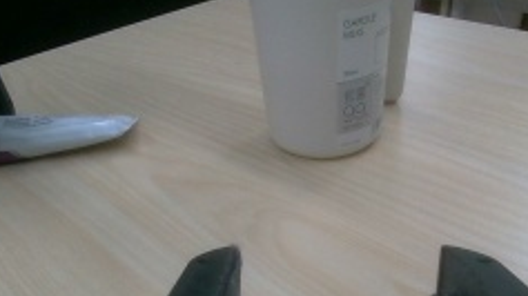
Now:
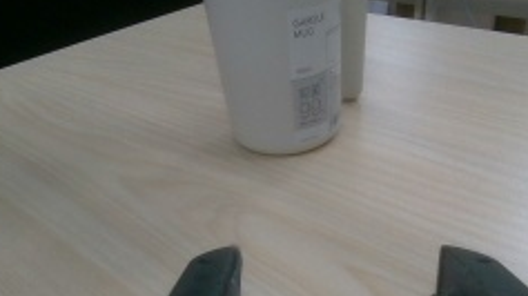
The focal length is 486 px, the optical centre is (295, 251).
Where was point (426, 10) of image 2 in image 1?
[453, 5]
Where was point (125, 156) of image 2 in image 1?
[159, 154]
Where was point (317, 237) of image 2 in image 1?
[360, 248]
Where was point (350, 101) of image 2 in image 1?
[390, 103]
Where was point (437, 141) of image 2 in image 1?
[482, 149]
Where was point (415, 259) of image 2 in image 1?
hidden
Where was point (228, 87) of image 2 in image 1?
[269, 87]
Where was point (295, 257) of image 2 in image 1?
[338, 268]
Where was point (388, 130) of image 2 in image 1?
[430, 135]
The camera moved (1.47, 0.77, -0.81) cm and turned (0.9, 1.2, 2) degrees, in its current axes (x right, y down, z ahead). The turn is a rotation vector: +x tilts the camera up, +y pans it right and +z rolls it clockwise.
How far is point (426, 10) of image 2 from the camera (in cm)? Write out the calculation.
Same point in image 1: (453, 5)
Lens distortion: small
With the camera's turn undone = (453, 5) rotated by (-0.9, -1.2, -2) degrees = (432, 11)
Shift in x = 432 − 426 = 6 px, too small to triangulate
Estimated depth ≈ 141.7 cm
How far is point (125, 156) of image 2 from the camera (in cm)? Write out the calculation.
Same point in image 1: (159, 154)
Lens distortion: small
With the camera's turn undone = (159, 154) rotated by (-0.9, -1.2, -2) degrees = (145, 166)
Shift in x = 145 − 125 = 20 px
Pixels from centre = 145 − 295 = -150 px
Depth = (focal length × move right − pixels from centre × move ahead) ÷ shift = (486 × 1.47 − (-150) × (-0.81)) ÷ 20 = (714.42 − 121.5) ÷ 20 = 592.92 ÷ 20 = 29.6 cm
